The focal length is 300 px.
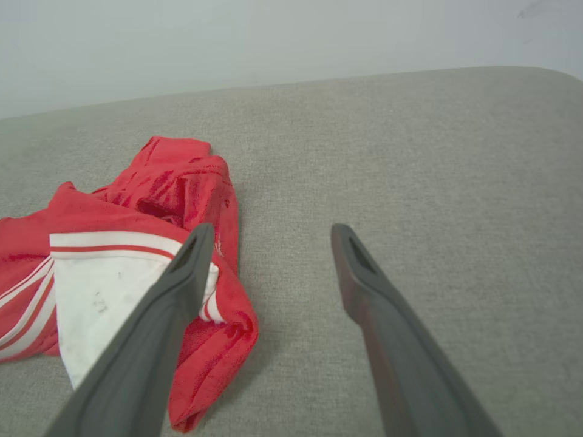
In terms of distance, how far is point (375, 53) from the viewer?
1.772 feet

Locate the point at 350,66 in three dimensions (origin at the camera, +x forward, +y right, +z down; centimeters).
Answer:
(55.8, 10.9, -28.6)

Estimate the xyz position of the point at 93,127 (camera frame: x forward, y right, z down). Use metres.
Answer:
(0.383, -0.272, -0.126)

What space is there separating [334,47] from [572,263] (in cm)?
48.5

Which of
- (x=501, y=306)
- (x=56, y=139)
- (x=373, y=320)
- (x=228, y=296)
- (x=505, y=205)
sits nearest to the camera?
(x=373, y=320)

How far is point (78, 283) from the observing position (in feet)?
0.61

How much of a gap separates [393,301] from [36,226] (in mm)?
294

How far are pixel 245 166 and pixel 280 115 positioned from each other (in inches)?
3.94

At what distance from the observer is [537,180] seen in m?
0.25

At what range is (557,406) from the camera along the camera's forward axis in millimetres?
159

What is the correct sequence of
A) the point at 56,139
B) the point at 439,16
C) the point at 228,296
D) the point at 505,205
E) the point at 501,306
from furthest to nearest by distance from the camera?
the point at 439,16
the point at 56,139
the point at 505,205
the point at 501,306
the point at 228,296

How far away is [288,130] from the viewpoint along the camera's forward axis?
324 millimetres

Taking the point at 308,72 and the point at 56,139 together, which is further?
the point at 308,72

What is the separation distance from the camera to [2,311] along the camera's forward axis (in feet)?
0.65

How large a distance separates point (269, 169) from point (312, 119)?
0.309ft

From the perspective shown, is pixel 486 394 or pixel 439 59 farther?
pixel 439 59

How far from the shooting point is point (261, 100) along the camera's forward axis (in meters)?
0.39

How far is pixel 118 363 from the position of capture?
5.9 centimetres

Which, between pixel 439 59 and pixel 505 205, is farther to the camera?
pixel 439 59

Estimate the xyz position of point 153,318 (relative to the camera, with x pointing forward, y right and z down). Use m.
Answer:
(0.069, -0.033, 0.024)

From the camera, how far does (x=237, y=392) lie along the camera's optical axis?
0.566 ft

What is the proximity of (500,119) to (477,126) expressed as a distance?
0.098 feet

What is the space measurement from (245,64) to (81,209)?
1.534 ft
